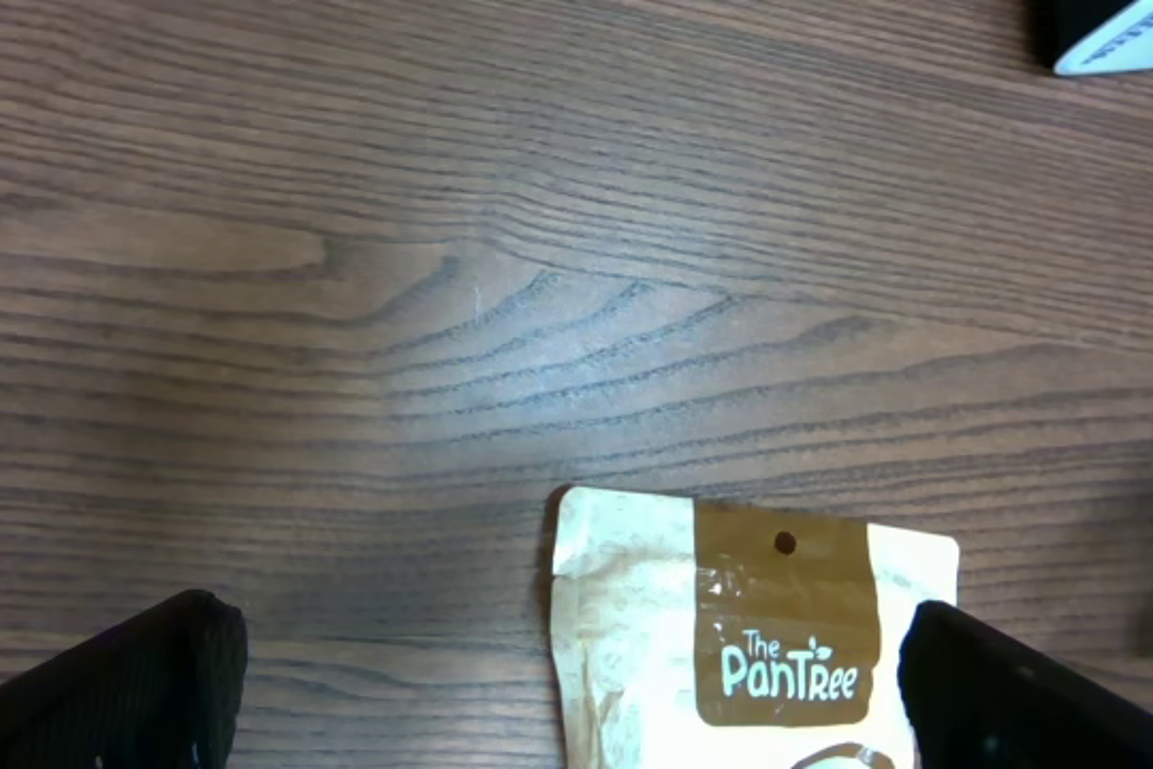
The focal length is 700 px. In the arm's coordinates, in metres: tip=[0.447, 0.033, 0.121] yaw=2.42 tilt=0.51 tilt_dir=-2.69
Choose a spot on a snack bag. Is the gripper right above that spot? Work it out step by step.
Snack bag: at (731, 609)
Spot straight below the gripper: (478, 495)
Gap right in the picture ≈ 0.076 m
Gap up in the picture ≈ -0.033 m
Picture right, in the arm's axes = (cos(yaw), sin(yaw)) = (cos(2.42), sin(2.42)) = (-0.751, 0.661)
Picture up, in the arm's axes = (-sin(yaw), cos(yaw)) = (-0.661, -0.751)
Move = gap right · picture right + gap up · picture up = 0.076 · (-0.751, 0.661) + (-0.033) · (-0.661, -0.751) = (-0.035, 0.075) m
Target = tip + move = (0.447, 0.033) + (-0.035, 0.075) = (0.412, 0.108) m
Length of the move = √((-0.035)² + 0.075²) = 0.083 m
Lined up (within 0.02 m)? 0.083 ≥ 0.02, so no
